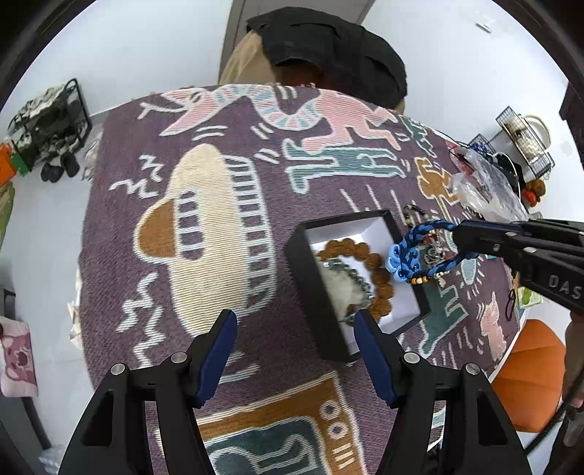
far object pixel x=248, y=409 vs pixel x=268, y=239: pixel x=268, y=239
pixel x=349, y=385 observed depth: 8 inches
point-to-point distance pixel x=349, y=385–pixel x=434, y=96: 50 inches
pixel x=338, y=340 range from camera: 6 inches
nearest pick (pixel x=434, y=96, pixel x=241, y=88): pixel x=241, y=88
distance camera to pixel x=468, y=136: 27 inches
